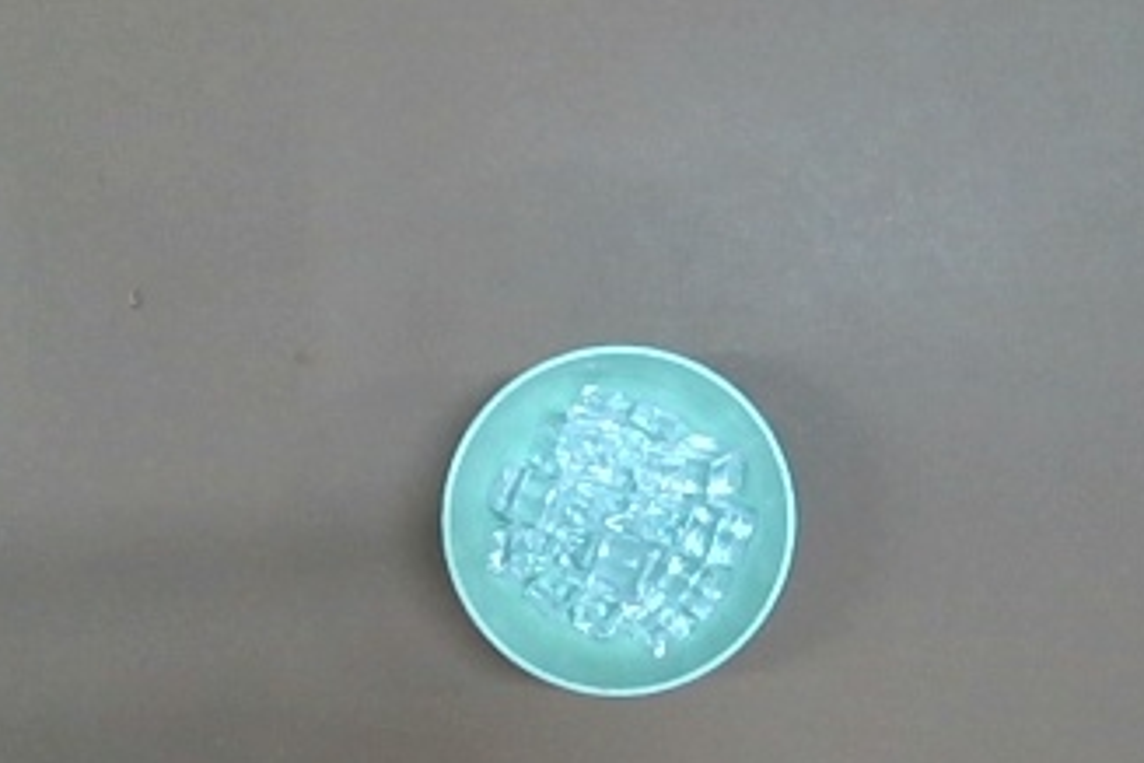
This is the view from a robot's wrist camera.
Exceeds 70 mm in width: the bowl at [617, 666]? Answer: Yes.
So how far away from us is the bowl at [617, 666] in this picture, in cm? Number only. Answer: 54.3
